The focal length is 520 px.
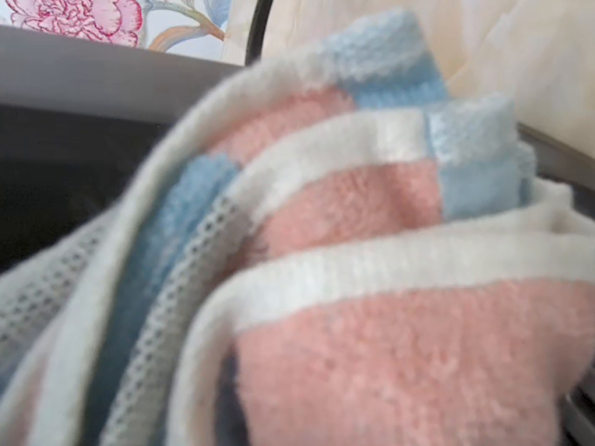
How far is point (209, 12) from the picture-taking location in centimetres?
61.9

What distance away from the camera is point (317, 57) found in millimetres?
73

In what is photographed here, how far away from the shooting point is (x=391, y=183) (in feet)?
0.22

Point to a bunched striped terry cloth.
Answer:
(360, 328)

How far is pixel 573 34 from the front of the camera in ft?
0.42

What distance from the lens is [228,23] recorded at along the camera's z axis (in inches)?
22.70

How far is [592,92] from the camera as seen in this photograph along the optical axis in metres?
0.12

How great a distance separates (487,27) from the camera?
16.2 centimetres
